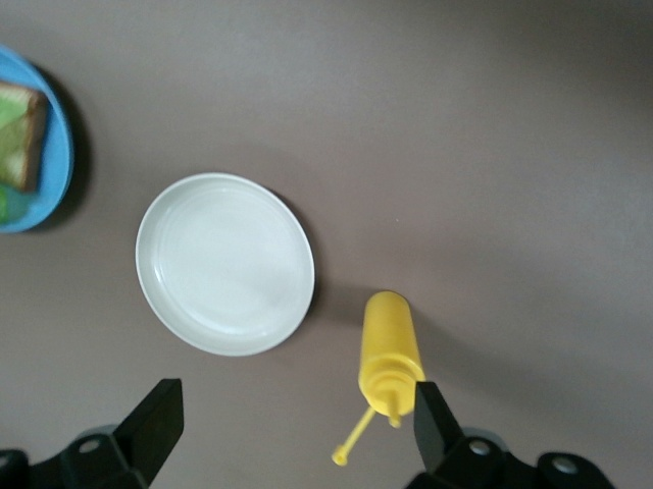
To avoid the bread, the gripper should sidestep right.
Shifting the blue plate seen at (55,172) onto where the bread seen at (23,106) is means going, along the camera's axes, 1.1 cm to the left, 6.3 cm up and 3.1 cm back.
